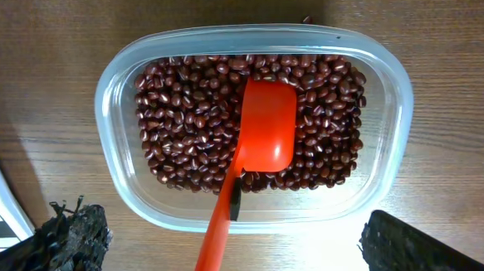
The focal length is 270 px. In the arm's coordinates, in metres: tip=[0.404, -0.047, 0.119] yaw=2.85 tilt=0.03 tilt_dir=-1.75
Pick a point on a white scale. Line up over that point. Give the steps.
White scale: at (4, 226)
Going straight down, the gripper lands at: (239, 152)
Gap right in the image ≈ -0.216 m
Gap up in the image ≈ -0.117 m
Image right, in the arm's axes = (cos(yaw), sin(yaw)) = (cos(2.85), sin(2.85)) = (-0.958, 0.287)
Image up, in the arm's axes = (-sin(yaw), cos(yaw)) = (-0.287, -0.958)
Move = gap right × image right + gap up × image up = -0.216 × (-0.958, 0.287) + (-0.117) × (-0.287, -0.958) = (0.241, 0.050) m
Target = tip + move = (0.404, -0.047) + (0.241, 0.050) = (0.645, 0.003) m
Distance to move = √(0.241² + 0.050²) = 0.246 m
Lined up before moving (within 0.02 m)? 0.246 ≥ 0.02, so no
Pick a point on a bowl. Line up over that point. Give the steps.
Bowl: at (277, 211)
Going straight down, the gripper lands at: (239, 152)
Gap right in the image ≈ 0.025 m
Gap up in the image ≈ -0.052 m
Image right, in the arm's axes = (cos(yaw), sin(yaw)) = (cos(2.85), sin(2.85)) = (-0.958, 0.287)
Image up, in the arm's axes = (-sin(yaw), cos(yaw)) = (-0.287, -0.958)
Move = gap right × image right + gap up × image up = 0.025 × (-0.958, 0.287) + (-0.052) × (-0.287, -0.958) = (-0.009, 0.057) m
Target = tip + move = (0.404, -0.047) + (-0.009, 0.057) = (0.395, 0.010) m
Distance to move = √((-0.009)² + 0.057²) = 0.058 m
Lined up before moving (within 0.02 m)? 0.058 ≥ 0.02, so no
